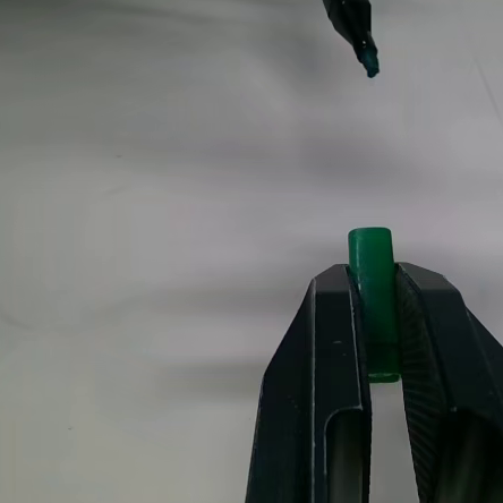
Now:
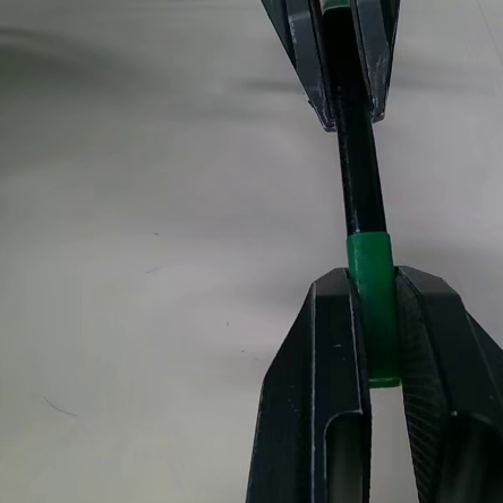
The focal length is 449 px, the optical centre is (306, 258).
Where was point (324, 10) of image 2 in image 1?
out of view
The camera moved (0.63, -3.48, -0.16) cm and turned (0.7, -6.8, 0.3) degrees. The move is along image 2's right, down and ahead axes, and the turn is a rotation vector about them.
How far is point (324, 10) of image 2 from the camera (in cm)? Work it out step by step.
Same point in image 1: out of view, so can't triangulate
Depth by eye: about 12.0 cm
